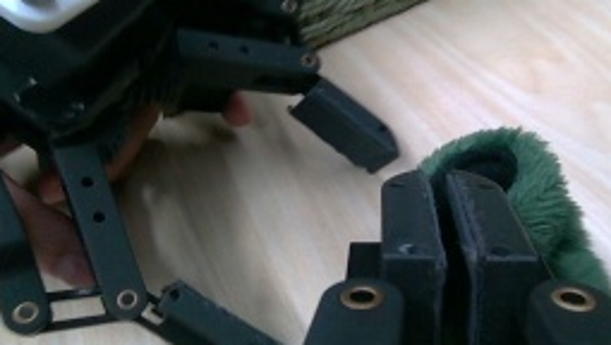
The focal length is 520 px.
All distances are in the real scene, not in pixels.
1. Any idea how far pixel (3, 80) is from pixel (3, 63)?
0.5 centimetres
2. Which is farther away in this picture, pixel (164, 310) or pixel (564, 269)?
Pixel (164, 310)
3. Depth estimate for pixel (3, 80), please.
15.0 centimetres
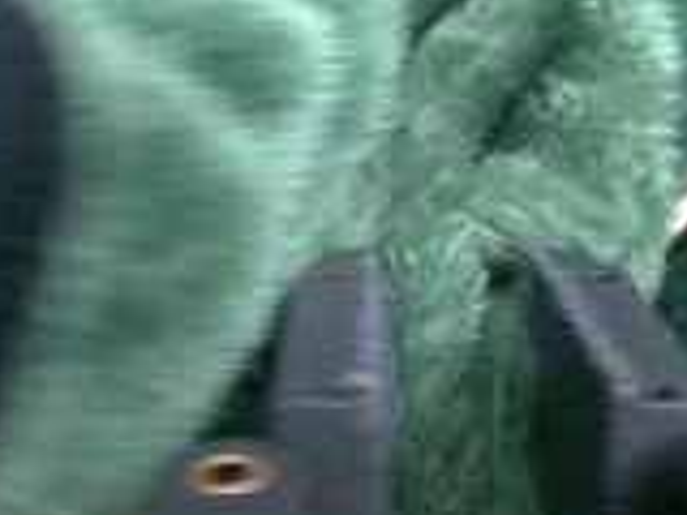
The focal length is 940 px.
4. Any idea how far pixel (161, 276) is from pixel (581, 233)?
4.6 centimetres
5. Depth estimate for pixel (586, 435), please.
7.9 centimetres
